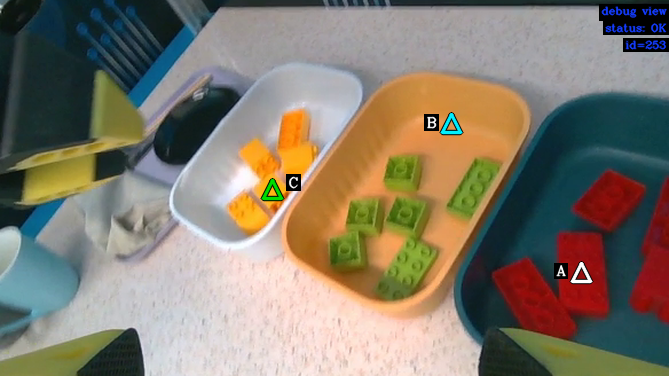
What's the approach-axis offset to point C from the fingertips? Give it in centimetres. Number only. 38
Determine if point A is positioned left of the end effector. Nope
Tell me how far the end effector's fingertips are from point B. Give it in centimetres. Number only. 44
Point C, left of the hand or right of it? left
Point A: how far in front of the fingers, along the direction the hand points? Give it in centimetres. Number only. 21
